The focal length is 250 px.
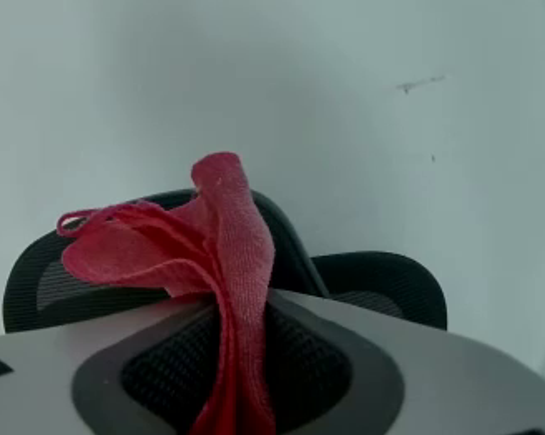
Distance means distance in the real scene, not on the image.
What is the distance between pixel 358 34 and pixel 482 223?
32.7 centimetres

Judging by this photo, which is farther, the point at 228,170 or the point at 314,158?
the point at 314,158

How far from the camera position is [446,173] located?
1.006ft

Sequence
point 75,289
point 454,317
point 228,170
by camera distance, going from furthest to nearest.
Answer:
point 454,317, point 75,289, point 228,170

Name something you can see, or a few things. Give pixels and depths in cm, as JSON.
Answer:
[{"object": "red cloth", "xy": [201, 254], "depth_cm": 10.4}]

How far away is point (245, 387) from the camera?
0.330 ft

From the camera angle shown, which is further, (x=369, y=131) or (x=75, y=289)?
(x=369, y=131)

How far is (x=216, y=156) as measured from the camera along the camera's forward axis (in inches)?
4.07

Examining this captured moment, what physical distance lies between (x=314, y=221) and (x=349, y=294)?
0.337 ft

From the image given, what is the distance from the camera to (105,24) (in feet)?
0.774

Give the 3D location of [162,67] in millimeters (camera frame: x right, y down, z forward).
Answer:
(-139, -186, 259)

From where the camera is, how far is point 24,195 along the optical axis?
0.307 metres

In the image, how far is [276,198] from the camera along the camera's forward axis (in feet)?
1.014

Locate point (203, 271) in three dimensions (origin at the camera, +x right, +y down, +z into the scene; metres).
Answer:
(-0.028, 0.023, 0.101)

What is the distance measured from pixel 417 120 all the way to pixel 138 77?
36.8cm

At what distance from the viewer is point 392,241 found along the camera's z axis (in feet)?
1.086

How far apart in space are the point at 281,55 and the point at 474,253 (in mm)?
401

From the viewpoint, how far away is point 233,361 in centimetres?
9.8
